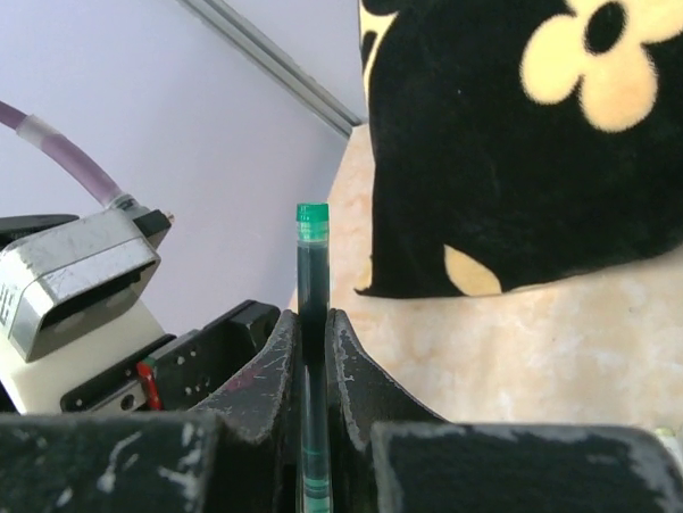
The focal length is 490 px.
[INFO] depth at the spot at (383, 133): 43.2 centimetres
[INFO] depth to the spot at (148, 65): 64.4 centimetres
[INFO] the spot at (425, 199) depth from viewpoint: 41.8 centimetres
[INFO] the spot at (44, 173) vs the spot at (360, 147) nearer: the spot at (44, 173)
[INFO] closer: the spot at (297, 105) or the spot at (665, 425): the spot at (665, 425)
